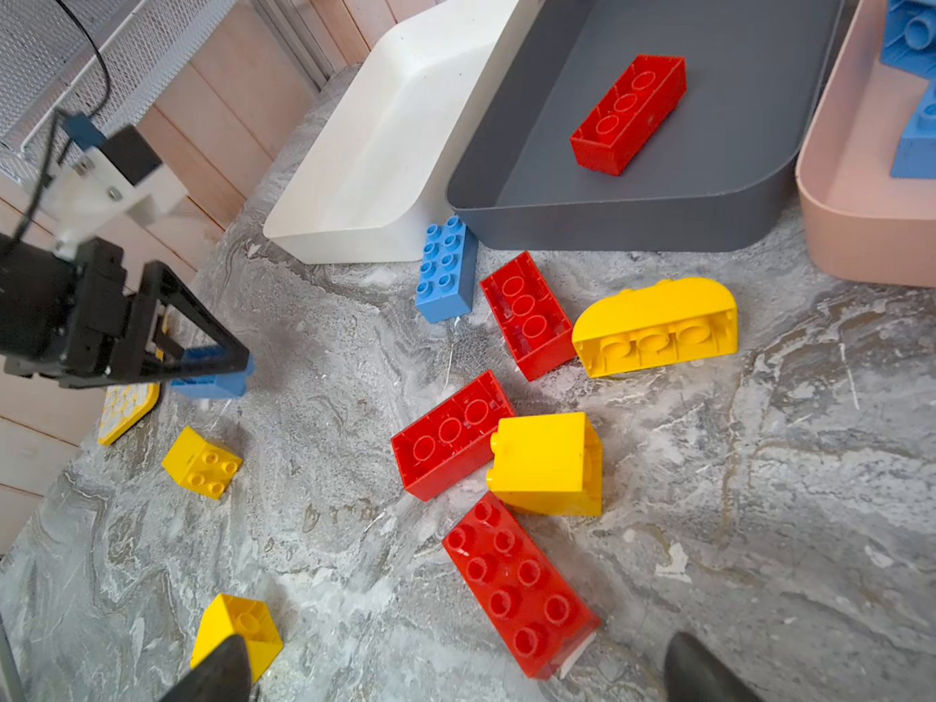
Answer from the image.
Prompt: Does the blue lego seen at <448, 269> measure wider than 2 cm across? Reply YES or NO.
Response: YES

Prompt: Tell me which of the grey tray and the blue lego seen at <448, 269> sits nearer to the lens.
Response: blue lego

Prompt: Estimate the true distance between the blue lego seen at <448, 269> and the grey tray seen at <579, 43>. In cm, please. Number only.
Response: 22.8

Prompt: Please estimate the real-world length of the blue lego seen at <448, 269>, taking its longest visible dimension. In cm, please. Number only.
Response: 6.6

